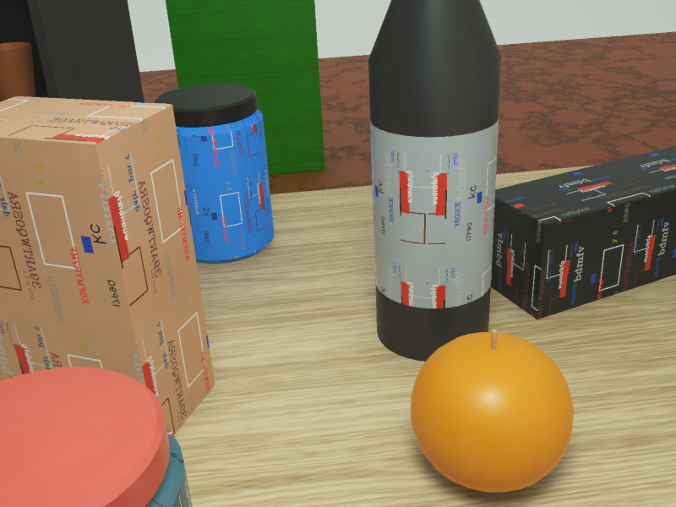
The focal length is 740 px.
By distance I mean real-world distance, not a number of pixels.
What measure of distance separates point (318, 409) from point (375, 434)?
41 mm

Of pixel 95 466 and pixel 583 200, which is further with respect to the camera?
pixel 583 200

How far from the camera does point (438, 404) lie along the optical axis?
1.147 ft

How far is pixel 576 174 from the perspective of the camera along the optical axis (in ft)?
1.837

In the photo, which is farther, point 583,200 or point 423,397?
point 583,200

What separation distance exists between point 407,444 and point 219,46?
96.76 inches

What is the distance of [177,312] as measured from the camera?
16.32 inches

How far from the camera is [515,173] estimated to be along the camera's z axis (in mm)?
771

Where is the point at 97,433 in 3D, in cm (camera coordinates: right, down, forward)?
(-7.2, 5.4, 22.2)

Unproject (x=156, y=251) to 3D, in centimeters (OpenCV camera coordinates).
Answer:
(-9.5, -0.1, 38.9)

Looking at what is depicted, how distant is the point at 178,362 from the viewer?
0.422 m

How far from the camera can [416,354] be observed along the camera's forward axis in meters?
0.479

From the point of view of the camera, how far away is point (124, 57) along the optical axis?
50.75 inches

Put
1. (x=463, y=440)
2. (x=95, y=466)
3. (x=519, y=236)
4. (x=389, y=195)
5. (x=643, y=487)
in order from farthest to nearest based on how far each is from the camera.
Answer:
(x=519, y=236), (x=389, y=195), (x=643, y=487), (x=463, y=440), (x=95, y=466)

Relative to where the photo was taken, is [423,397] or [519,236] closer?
[423,397]

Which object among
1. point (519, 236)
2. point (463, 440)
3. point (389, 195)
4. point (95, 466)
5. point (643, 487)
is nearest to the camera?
point (95, 466)

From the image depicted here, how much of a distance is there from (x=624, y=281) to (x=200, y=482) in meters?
0.333

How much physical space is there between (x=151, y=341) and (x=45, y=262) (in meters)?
0.067

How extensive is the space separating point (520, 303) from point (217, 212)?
24.4 centimetres

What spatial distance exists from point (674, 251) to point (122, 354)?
0.401 meters

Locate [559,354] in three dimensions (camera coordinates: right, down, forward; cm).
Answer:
(14.3, 6.5, 47.9)

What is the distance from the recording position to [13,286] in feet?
1.288

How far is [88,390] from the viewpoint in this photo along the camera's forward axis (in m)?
0.241
